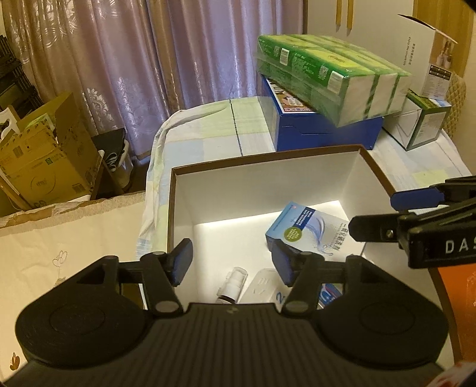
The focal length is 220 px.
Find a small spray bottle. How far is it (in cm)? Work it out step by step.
Pixel: (233, 282)
Opposite edges: (224, 282), (242, 290)
Size in pixels = √((242 - 224)² + (290 - 282)²) = 20 px
True size ≈ 2.3 cm
Depth = focal length × true size / size in pixels = 220 × 2.3 / 20 = 25.3 cm
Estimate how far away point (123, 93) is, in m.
1.21
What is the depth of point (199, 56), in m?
1.12
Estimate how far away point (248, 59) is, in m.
1.18
